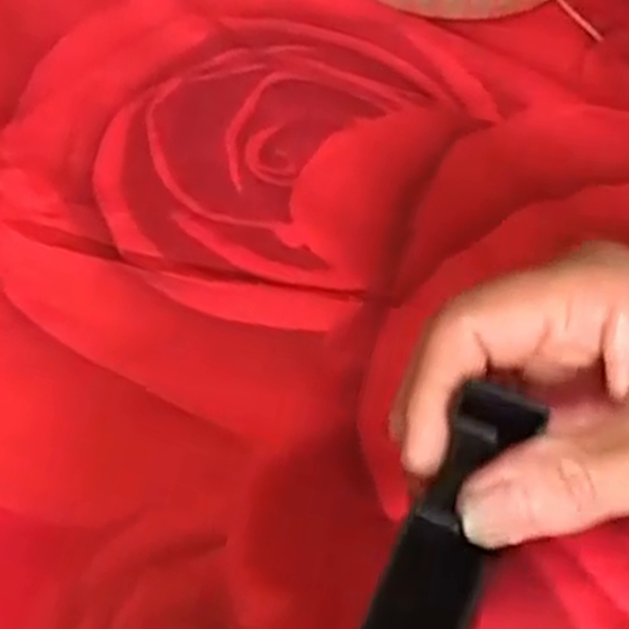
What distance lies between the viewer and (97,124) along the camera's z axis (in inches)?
18.16

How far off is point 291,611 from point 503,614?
6.1 centimetres

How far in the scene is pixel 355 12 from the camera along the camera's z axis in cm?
52.4

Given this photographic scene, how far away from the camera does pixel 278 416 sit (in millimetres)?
355

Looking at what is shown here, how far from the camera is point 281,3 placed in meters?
0.533

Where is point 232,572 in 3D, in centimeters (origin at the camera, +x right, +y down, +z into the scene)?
(-2.4, 7.6, 31.7)

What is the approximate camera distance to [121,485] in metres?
0.339

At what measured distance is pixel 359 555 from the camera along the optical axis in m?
0.320

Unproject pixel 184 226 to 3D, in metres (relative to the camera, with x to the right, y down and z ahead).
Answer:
(-0.053, -0.037, 0.421)

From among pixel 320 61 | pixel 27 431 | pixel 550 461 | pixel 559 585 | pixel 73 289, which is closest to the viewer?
pixel 550 461

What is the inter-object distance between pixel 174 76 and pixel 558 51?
0.640ft

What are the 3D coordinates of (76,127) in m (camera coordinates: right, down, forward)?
(-0.107, -0.085, 0.458)

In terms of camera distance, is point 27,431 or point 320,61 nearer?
point 27,431

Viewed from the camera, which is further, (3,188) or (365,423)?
(3,188)

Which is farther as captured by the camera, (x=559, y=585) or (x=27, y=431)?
(x=27, y=431)

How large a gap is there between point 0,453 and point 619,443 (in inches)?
7.87

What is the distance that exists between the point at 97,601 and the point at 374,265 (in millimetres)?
160

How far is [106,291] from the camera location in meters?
0.393

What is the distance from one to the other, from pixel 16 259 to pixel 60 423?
8.1 cm

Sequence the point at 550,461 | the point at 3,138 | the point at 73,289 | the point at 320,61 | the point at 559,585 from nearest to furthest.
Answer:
the point at 550,461
the point at 559,585
the point at 73,289
the point at 3,138
the point at 320,61

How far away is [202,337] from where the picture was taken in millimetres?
379

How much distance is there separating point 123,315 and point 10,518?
8.6 cm

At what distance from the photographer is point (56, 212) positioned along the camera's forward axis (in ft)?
1.395
